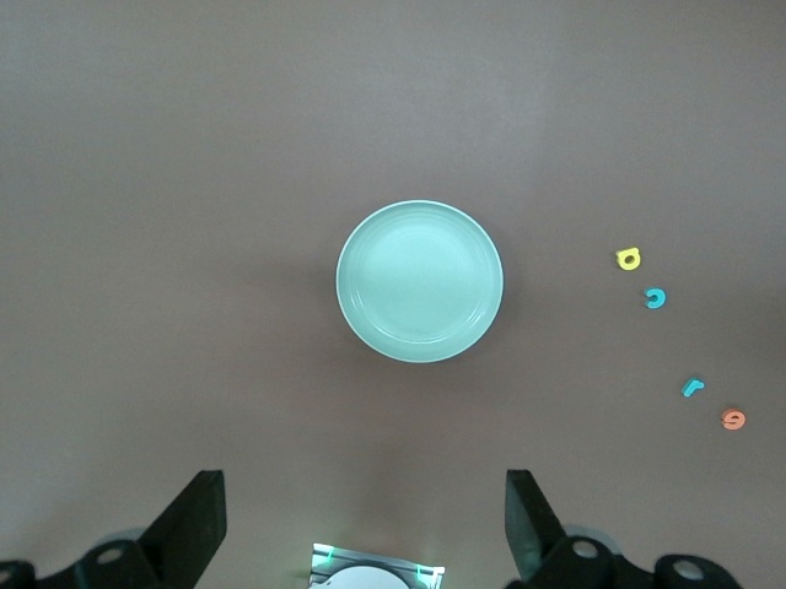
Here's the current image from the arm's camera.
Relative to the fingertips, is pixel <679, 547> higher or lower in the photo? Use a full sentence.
Pixel <679, 547> is lower in the photo.

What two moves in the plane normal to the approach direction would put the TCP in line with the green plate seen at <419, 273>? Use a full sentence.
The sideways and vertical offset from the gripper's axis to the green plate seen at <419, 273> is 3.7 centimeters to the right and 5.8 centimeters up.

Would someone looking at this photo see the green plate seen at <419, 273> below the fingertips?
No.

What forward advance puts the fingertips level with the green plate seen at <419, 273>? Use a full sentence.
The green plate seen at <419, 273> lies ahead of the gripper tips, along the gripper axis, by 42.6 centimeters.

